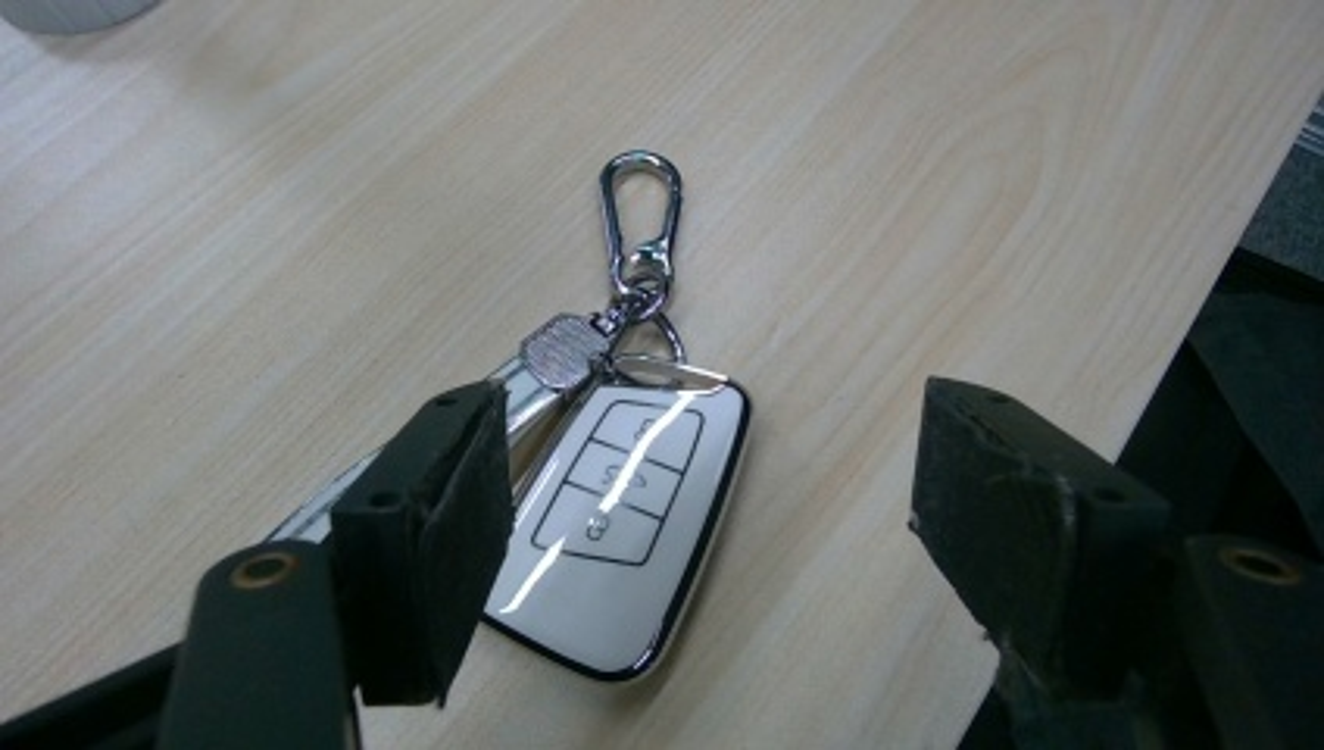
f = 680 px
Kindly provide the distance between the key fob at pixel 622,504 and the silver carabiner at pixel 641,273.
=> About 62mm.
Next: the silver carabiner or the key fob, which is closer to the camera?
=> The key fob.
Set the gripper width for the silver carabiner: how wide is it?
=> About 18mm.
